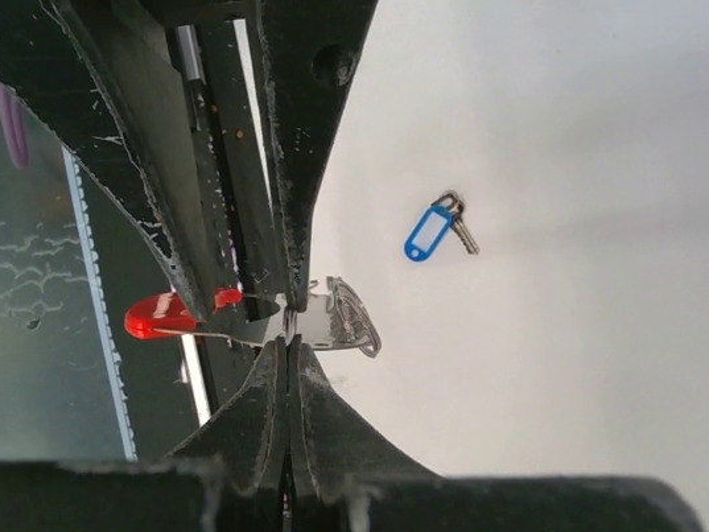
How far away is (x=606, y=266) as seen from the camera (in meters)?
0.469

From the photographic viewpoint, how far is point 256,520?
44 millimetres

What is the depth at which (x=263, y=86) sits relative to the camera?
0.327ft

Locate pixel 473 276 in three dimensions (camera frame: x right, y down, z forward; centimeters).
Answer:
(9.3, 0.9, 46.8)

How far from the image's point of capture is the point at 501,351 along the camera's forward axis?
468mm

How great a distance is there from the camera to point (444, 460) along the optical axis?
468 millimetres

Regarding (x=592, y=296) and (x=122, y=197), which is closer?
(x=122, y=197)

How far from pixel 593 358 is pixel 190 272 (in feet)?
1.336

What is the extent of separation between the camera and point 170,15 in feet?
0.440

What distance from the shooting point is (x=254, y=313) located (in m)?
0.471

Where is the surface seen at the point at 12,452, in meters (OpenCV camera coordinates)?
(-0.299, 0.163, 0.461)

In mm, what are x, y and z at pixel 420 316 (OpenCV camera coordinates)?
(52, 41, 468)

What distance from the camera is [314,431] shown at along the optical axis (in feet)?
0.277

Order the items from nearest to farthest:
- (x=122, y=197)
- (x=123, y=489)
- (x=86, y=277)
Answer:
(x=123, y=489) → (x=122, y=197) → (x=86, y=277)

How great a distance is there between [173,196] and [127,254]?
370 millimetres

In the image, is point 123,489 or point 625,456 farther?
point 625,456

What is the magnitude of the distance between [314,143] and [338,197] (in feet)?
1.180

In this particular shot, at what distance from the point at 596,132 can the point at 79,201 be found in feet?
1.388

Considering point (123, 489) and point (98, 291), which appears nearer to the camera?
point (123, 489)

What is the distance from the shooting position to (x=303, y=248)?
13.5cm

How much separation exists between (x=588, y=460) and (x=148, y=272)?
15.24 inches

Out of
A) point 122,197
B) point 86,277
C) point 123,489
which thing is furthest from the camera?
point 86,277

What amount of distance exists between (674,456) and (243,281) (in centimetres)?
36.9
